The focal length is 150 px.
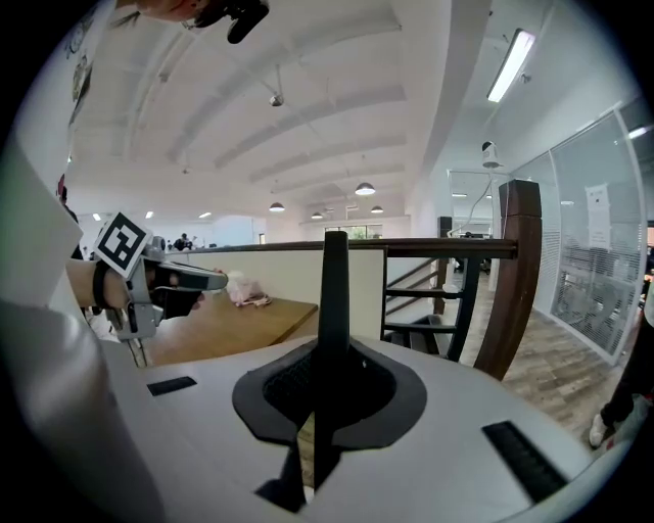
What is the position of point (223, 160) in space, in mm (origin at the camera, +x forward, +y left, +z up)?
(3456, 3257, 2859)

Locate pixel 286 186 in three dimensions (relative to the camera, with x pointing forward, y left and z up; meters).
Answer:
(5.303, 1.803, 2.706)

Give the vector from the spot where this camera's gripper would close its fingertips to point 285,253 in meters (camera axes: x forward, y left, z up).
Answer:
(0.612, 0.230, 0.076)

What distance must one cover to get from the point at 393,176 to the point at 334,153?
2.09m

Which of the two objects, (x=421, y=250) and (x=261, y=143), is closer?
(x=421, y=250)

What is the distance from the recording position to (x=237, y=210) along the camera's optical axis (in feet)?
15.55

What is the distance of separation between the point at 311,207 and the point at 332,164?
2363 mm

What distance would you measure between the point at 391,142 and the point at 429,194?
172.6cm

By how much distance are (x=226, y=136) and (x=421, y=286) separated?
4.96m

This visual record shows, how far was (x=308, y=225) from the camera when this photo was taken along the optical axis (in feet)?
20.77

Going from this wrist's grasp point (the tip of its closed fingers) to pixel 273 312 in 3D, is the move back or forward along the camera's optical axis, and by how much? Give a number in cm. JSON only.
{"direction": "forward", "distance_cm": 51.3}

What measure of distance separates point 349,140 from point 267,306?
410.8 centimetres

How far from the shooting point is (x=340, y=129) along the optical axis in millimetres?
2860

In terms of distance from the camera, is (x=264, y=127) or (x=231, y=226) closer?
(x=264, y=127)

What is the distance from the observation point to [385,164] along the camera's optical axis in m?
4.06

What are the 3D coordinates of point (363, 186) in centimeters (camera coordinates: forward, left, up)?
(365.8, -72.0, 183.5)

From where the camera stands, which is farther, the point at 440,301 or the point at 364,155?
the point at 364,155

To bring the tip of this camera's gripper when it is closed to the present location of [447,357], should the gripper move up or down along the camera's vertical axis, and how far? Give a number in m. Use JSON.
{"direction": "down", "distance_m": 0.433}

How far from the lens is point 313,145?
3.42 meters

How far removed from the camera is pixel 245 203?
493.5 centimetres

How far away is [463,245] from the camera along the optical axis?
49.9cm

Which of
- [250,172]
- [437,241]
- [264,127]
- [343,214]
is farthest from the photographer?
[343,214]

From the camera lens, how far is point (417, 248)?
21.76 inches

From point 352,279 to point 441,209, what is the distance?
9.094 ft

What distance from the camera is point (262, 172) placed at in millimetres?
4377

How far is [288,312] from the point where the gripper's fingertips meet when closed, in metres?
0.57

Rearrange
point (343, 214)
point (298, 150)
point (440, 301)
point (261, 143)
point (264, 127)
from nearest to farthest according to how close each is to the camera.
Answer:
point (440, 301), point (264, 127), point (261, 143), point (298, 150), point (343, 214)
